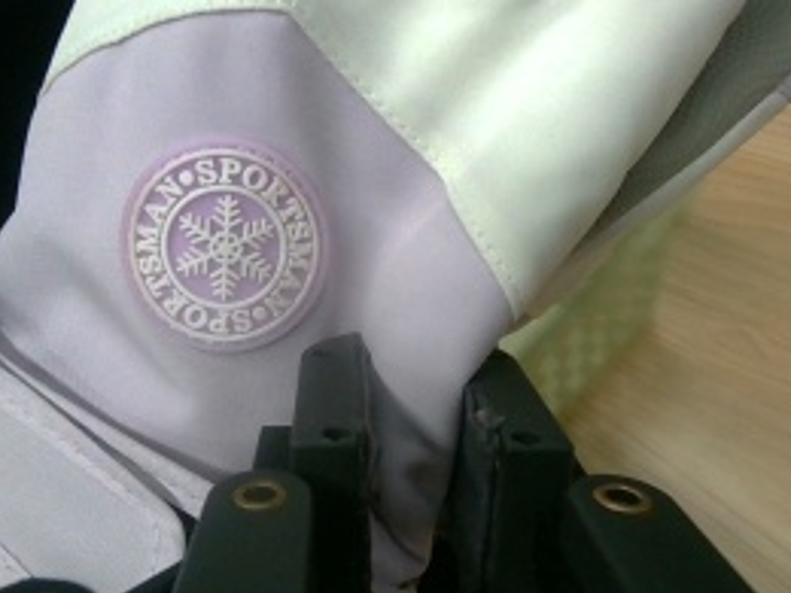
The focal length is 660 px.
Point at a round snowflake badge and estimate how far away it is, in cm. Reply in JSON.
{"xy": [223, 244], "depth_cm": 9.1}
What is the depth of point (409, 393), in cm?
9.4
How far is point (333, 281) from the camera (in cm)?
9.5
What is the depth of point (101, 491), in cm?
9.6
